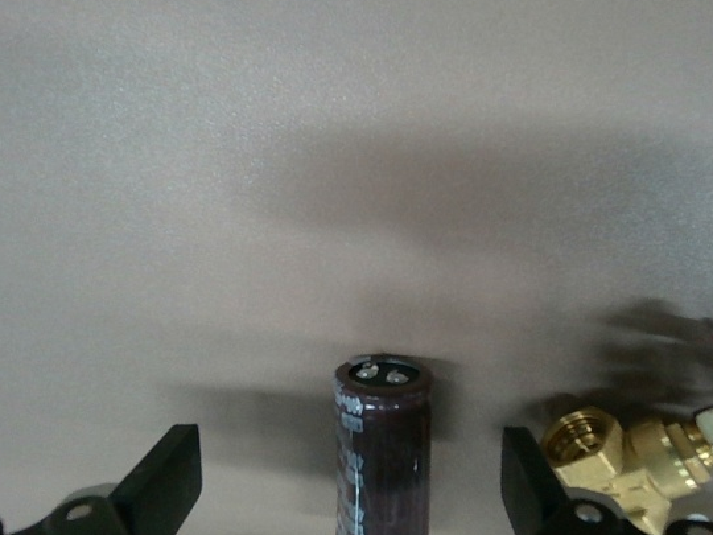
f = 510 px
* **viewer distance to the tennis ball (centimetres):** tennis ball not found
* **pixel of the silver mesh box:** not found
* **the spot at (362, 148) distance from viewpoint (centimetres):** 15.5
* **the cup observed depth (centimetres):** not visible
* **pixel of the dark brown electrolytic capacitor:** (382, 466)
